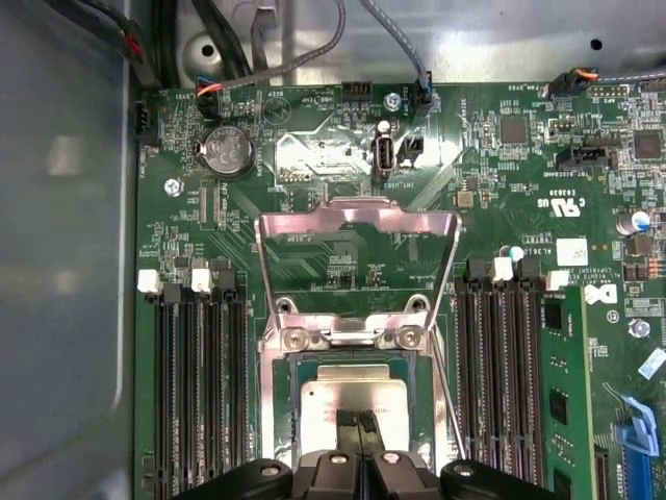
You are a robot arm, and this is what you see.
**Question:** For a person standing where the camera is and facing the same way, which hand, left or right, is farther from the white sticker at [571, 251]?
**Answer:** left

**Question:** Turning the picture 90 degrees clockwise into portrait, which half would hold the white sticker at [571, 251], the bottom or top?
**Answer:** bottom

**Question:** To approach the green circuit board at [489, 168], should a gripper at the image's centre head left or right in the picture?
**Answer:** right

